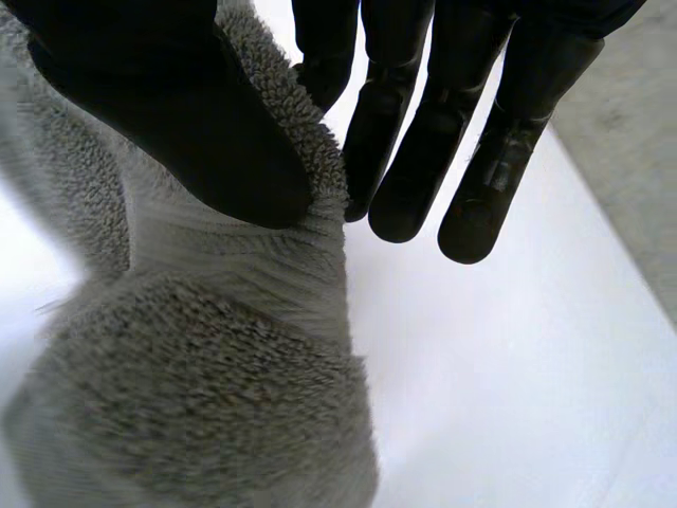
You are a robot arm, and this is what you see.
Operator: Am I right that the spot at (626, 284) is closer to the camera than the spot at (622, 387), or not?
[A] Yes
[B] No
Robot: [B] No
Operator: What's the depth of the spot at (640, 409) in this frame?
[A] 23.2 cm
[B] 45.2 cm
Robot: [B] 45.2 cm
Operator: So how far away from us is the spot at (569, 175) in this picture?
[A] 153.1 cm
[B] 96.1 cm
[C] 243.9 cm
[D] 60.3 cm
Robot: [D] 60.3 cm
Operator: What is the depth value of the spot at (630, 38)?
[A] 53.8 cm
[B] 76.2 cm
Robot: [A] 53.8 cm
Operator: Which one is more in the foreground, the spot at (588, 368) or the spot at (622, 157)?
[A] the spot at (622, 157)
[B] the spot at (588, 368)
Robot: [B] the spot at (588, 368)
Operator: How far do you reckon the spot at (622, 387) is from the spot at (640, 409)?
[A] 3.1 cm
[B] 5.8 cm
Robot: [A] 3.1 cm
